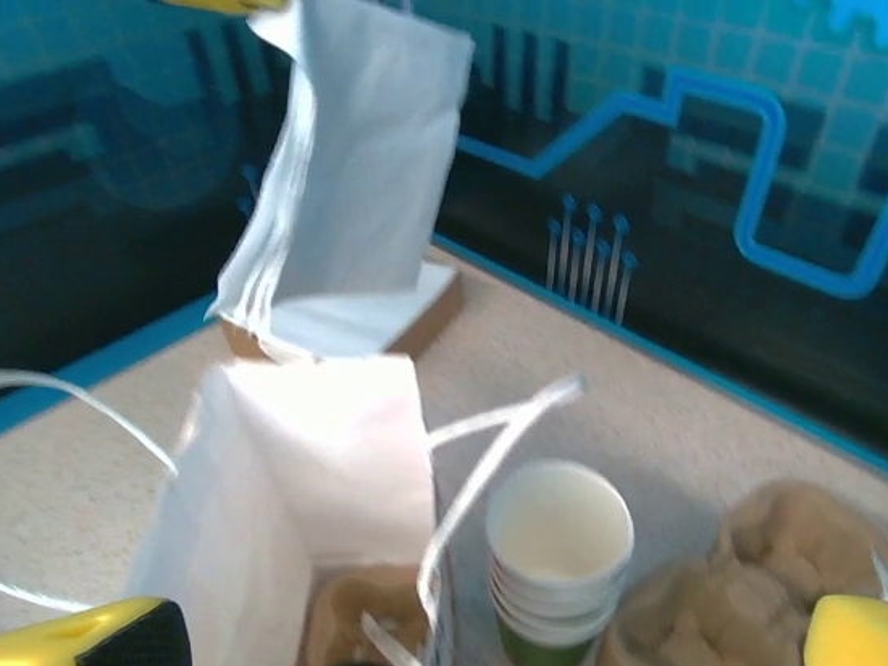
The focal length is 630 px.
[request] If you reflected this image in a mirror held along its side edge, would the reflection show the paper cup @ (557, 524) to the right or left of the brown cardboard carrier @ (698, 660)? Return JSON.
[reply] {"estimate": "right"}
[request] Reading the photo as a north-up map, which of the paper cup @ (557, 524) or the brown cardboard carrier @ (698, 660) would you reach first when walking in from its southern edge? Return JSON.
[reply] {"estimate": "the brown cardboard carrier"}
[request] To list the brown cardboard carrier @ (698, 660) after the paper cup @ (557, 524) when naming things across the image from one edge to the other, which edge, right or left, do you begin at? Return JSON.
[reply] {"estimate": "left"}
[request] Which of the paper cup @ (557, 524) or the brown cardboard carrier @ (698, 660) survives longer if the picture is cropped downward from its top? Return JSON.
[reply] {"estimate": "the brown cardboard carrier"}
